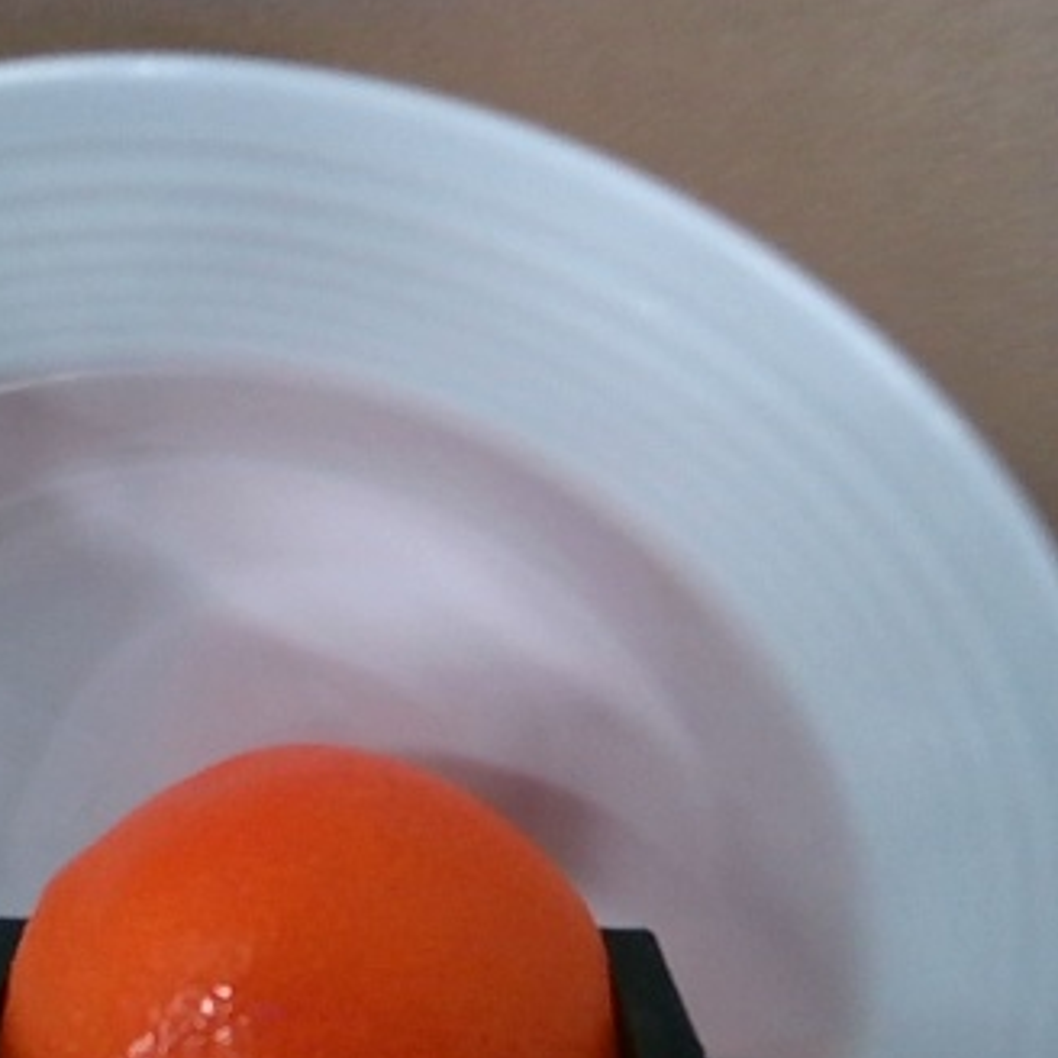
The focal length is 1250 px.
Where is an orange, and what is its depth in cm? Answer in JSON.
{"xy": [301, 1030], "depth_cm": 11.2}
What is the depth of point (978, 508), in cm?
14.1
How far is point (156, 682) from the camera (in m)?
0.167
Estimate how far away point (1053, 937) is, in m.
0.152
